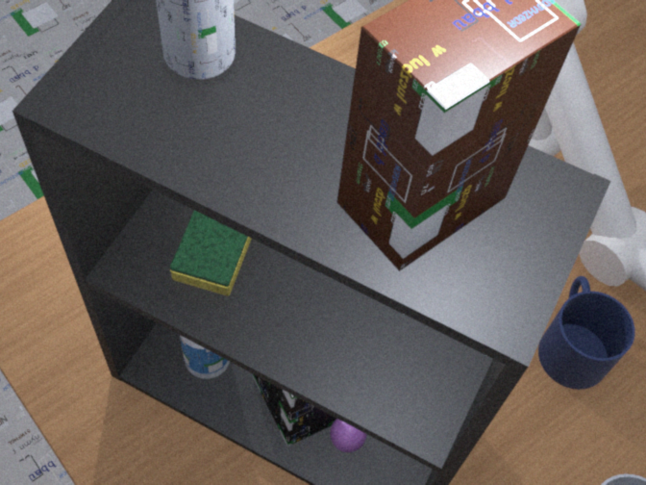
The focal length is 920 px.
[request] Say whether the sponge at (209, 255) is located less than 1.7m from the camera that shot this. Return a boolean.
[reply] true
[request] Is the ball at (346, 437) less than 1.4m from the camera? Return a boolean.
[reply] true
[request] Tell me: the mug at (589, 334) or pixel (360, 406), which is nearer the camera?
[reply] pixel (360, 406)
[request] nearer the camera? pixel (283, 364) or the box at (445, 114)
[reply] the box at (445, 114)
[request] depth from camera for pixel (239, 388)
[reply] 1.080m
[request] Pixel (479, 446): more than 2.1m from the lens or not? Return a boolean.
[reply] false
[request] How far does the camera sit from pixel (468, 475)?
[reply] 1.058m
